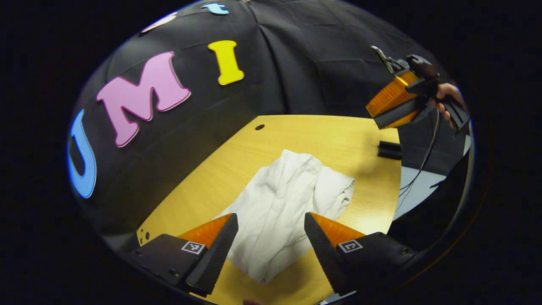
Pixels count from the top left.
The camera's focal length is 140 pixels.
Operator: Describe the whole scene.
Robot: A crumpled white cloth lies on a light wooden table, with the black and orange jaws of a gripper reaching in from the bottom. Colorful letters are attached to a dark backdrop behind the table. On the right, a hand holds another black and orange device.
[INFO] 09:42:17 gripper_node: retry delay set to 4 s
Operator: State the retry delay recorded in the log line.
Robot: 4 s
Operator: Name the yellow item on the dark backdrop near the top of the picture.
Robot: A letter I
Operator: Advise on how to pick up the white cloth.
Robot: Pinch a raised fold and lift gently.
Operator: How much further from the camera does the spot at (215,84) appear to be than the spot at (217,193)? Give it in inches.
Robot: 3.6
